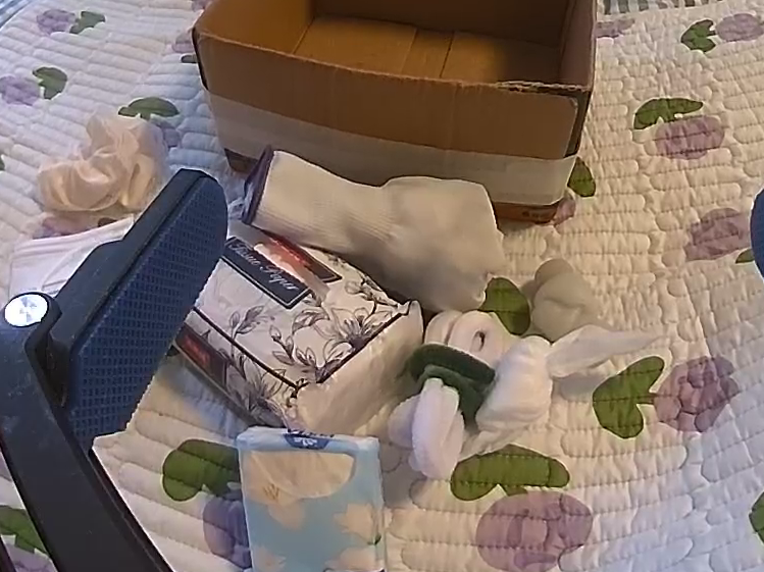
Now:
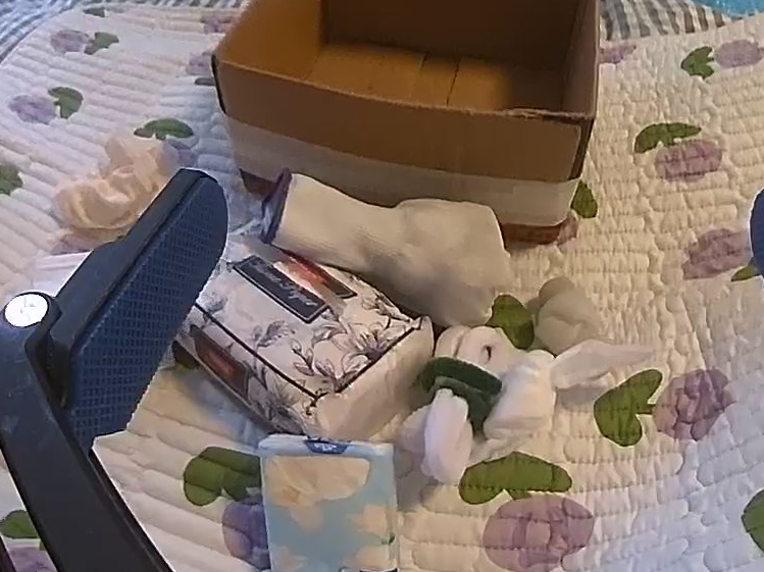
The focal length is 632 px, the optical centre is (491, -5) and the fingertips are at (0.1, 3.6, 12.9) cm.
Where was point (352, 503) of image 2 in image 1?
[335, 502]
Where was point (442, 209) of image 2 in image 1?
[432, 188]
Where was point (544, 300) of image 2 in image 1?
[540, 283]
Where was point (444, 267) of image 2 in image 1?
[434, 249]
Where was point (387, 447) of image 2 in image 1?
[372, 441]
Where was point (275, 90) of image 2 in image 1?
[259, 64]
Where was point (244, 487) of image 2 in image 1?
[225, 482]
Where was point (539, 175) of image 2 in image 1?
[534, 152]
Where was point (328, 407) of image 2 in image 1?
[310, 398]
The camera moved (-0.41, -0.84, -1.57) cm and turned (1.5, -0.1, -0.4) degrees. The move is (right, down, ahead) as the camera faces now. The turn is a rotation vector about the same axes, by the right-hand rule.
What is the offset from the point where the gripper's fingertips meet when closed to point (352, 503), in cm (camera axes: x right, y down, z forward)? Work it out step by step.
Same point in image 1: (335, 502)
Lens distortion: too large to triangulate
Estimated depth ≈ 16.9 cm
Right of the camera ≈ -5.0 cm
Down from the camera ≈ 18.4 cm
Offset = (right, down, depth) − fingertips = (-5.0, 18.4, 16.9) − (0.1, 3.6, 12.9) = (-5.1, 14.8, 4.0) cm
Is that point where the fingertips would close? no
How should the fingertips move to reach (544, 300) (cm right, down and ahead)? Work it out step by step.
Same point in image 1: (540, 283)
Lens distortion: too large to triangulate
Estimated depth ≈ 31.6 cm
Right of the camera ≈ 2.9 cm
Down from the camera ≈ 16.7 cm
Offset = (right, down, depth) − fingertips = (2.9, 16.7, 31.6) − (0.1, 3.6, 12.9) = (2.8, 13.1, 18.7) cm
Is that point where the fingertips would close? no
